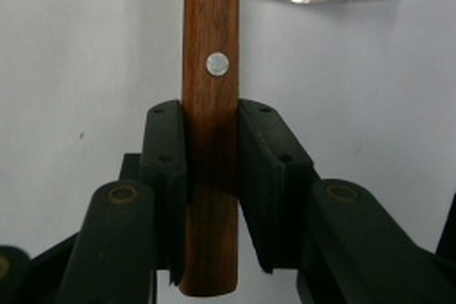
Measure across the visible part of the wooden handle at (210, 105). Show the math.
Real span ≈ 1.2 cm
Endpoints: (182, 105), (236, 105)
Apparent span = 236 - 182 = 54 px
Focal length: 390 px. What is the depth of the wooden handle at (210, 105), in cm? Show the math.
Depth = focal length × real span / apparent span = 390 × 1.2 / 54 = 8.7 cm
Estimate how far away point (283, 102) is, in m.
0.126
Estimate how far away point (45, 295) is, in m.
0.060
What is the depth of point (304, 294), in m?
0.069
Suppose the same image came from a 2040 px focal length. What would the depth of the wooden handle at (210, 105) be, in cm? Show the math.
Depth = focal length × real span / apparent span = 2040 × 1.2 / 54 = 45.3 cm
